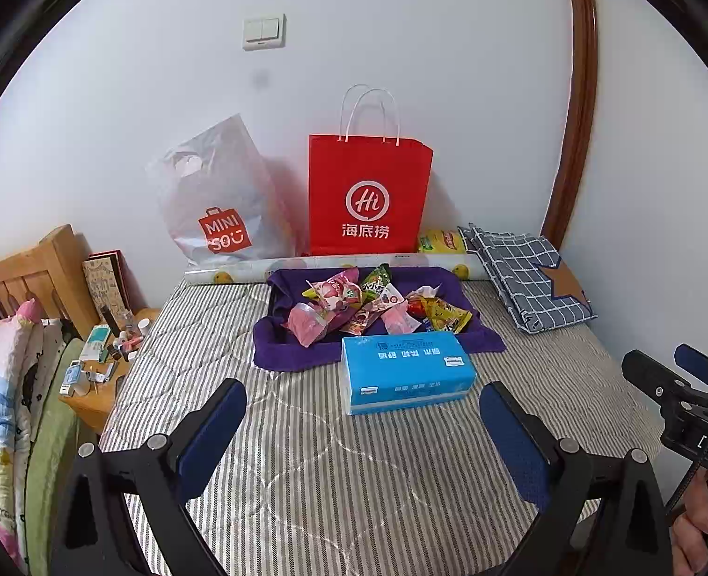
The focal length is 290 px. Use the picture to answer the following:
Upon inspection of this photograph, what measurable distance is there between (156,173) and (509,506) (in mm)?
735

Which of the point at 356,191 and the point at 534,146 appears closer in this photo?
the point at 356,191

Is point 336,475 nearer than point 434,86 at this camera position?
Yes

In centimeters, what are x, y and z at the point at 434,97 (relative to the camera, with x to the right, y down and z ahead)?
(17.4, -42.8, 52.1)

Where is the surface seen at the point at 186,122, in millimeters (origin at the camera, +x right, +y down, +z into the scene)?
(-375, -371, 485)

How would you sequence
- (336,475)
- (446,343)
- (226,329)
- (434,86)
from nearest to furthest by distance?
1. (336,475)
2. (446,343)
3. (226,329)
4. (434,86)

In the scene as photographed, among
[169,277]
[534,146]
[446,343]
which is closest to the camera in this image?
[446,343]

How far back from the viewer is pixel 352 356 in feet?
1.08

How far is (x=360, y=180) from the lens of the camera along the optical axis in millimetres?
517

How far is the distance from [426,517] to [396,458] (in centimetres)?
7.9

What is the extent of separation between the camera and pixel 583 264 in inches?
23.85

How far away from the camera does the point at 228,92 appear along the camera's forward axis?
467 mm

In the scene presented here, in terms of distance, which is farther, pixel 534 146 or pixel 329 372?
pixel 534 146

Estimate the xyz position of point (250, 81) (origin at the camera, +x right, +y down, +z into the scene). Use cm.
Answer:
(-22.1, -43.5, 46.3)

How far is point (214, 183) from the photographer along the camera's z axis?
1.420ft

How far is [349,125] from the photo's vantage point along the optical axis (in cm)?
55.0

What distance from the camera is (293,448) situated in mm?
279

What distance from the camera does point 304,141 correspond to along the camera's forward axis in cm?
55.9

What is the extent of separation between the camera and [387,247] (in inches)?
23.67

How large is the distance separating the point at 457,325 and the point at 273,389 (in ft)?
0.94

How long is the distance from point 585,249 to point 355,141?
2.164 feet

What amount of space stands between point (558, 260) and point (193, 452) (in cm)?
79.8

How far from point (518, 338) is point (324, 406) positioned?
361 mm
